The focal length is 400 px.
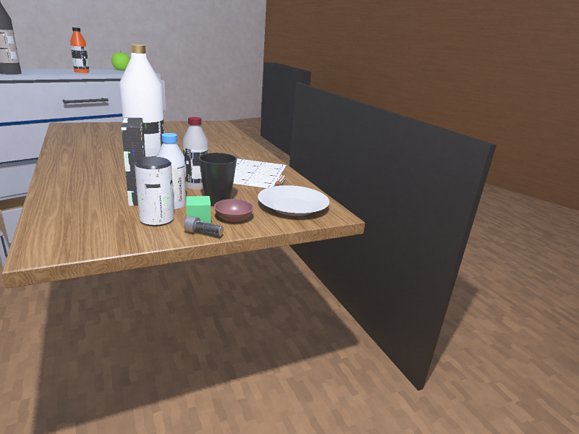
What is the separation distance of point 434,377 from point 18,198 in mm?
1762

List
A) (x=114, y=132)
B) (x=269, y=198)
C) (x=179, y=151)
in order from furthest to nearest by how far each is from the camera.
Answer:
(x=114, y=132), (x=269, y=198), (x=179, y=151)

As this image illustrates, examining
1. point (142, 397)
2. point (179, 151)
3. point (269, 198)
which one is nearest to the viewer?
point (179, 151)

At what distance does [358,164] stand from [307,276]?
0.614 meters

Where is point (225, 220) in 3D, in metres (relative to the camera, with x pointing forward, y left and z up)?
(0.812, 0.130, -0.007)

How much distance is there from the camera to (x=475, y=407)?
1.212 metres

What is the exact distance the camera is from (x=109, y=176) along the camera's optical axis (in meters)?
1.002

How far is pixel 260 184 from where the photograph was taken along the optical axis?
1.035m

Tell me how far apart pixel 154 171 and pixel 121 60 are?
1345 mm

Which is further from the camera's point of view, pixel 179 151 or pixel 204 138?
pixel 204 138

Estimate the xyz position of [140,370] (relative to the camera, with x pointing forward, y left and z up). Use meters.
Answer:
(1.239, 0.460, -0.476)

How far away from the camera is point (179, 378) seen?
1223mm

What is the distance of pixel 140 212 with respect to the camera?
2.535 ft

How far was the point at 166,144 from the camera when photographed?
0.811 metres

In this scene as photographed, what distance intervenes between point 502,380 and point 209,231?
1.148 metres

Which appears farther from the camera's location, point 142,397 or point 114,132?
point 114,132

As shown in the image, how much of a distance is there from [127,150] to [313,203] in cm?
41.4

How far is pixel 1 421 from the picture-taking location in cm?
105.1

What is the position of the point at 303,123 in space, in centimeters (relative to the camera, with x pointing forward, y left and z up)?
(175.0, -6.2, 40.9)

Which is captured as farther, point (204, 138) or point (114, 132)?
point (114, 132)

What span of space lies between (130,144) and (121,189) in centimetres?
17.0

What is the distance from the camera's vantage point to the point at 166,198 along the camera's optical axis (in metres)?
0.763

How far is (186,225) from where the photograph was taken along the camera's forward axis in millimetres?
749
